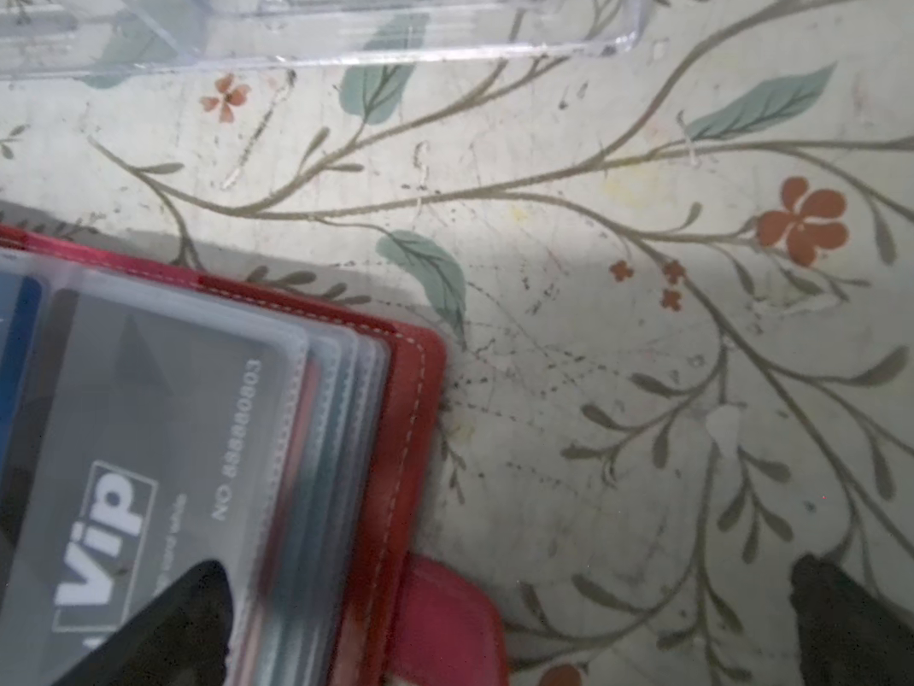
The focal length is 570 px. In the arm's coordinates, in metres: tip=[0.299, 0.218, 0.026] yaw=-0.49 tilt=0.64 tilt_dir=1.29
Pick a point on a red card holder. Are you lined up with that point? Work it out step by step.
Red card holder: pixel (453, 652)
Spot straight below the gripper: (537, 567)
Gap right in the picture ≈ -0.014 m
Gap up in the picture ≈ -0.013 m
Picture right, in the arm's axes = (cos(yaw), sin(yaw)) = (cos(-0.49), sin(-0.49)) = (0.882, -0.471)
Picture up, in the arm's axes = (-sin(yaw), cos(yaw)) = (0.471, 0.882)
Move = gap right × picture right + gap up × picture up = -0.014 × (0.882, -0.471) + (-0.013) × (0.471, 0.882) = (-0.018, -0.005) m
New position = tip + move = (0.299, 0.218) + (-0.018, -0.005) = (0.281, 0.213) m
Distance to move = √((-0.018)² + (-0.005)²) = 0.019 m
Lined up (within 0.02 m)? 0.019 < 0.02, so yes
